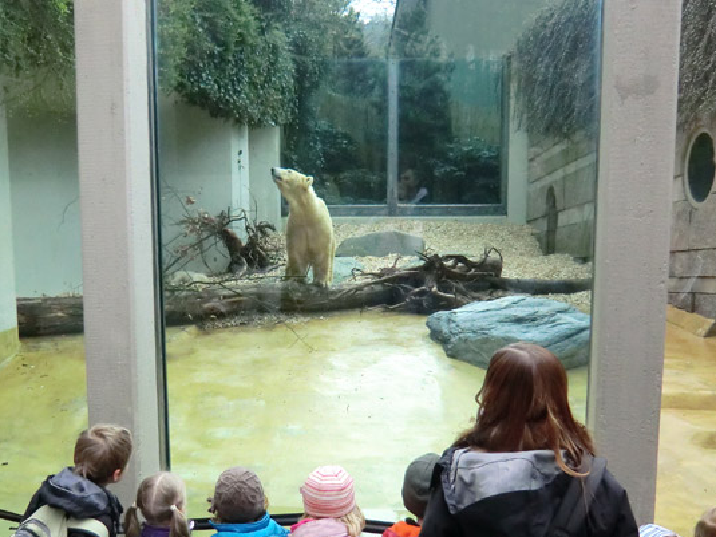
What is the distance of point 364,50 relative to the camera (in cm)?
364

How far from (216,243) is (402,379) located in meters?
1.08

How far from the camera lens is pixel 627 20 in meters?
2.89

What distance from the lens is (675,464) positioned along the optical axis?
4.77m

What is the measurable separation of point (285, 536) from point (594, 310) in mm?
1530

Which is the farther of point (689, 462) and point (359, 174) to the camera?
point (689, 462)

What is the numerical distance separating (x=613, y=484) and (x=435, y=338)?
1.99 meters

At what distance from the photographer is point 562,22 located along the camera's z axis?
3323 millimetres

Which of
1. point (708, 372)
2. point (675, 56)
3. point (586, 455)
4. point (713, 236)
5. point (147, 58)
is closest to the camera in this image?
point (586, 455)

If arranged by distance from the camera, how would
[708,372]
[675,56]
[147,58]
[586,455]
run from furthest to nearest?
[708,372]
[147,58]
[675,56]
[586,455]

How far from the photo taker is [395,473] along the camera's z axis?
3578 millimetres

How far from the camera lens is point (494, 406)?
1.64 meters

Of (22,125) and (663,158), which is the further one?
(22,125)

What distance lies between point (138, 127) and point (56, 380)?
135cm

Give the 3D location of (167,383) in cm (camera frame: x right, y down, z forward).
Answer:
(-90, 54, 362)

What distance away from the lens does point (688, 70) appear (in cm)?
662

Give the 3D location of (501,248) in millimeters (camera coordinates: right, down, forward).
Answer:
(630, -85, 3544)

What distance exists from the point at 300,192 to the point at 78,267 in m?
1.16

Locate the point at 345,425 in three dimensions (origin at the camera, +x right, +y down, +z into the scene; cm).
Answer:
(-6, 73, 364)

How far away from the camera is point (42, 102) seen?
3.77 meters

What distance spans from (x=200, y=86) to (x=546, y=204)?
5.46 ft

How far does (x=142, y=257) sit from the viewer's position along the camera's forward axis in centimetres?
336

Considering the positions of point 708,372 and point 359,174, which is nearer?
point 359,174
